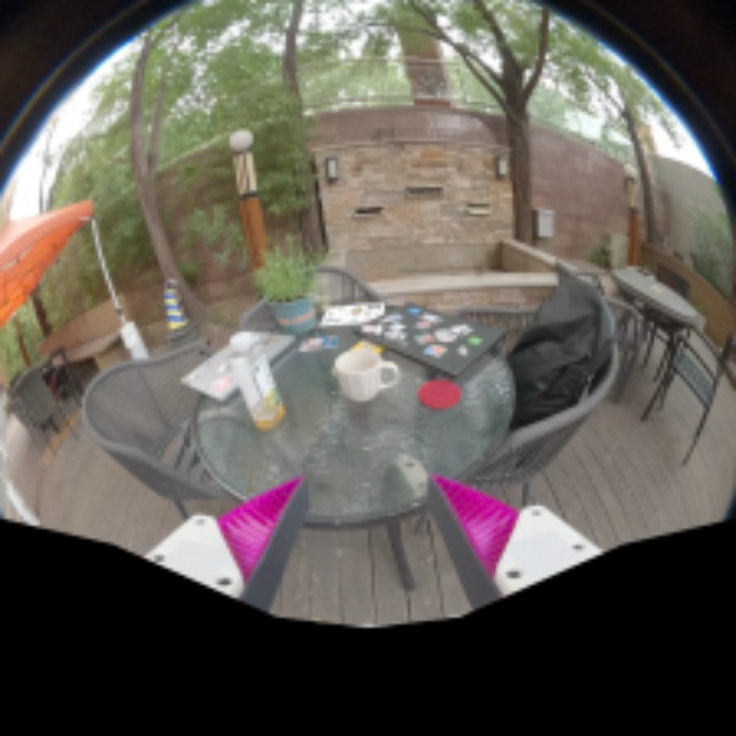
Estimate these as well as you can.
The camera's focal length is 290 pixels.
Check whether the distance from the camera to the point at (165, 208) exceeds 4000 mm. No
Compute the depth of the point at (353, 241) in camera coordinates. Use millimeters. Maybe 3419 mm.
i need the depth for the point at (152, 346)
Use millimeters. I'd estimate 3316 mm.
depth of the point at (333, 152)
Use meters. Depth: 2.755 m.
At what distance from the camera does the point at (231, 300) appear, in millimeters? The depth is 3328 mm.
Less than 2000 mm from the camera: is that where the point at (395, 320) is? Yes
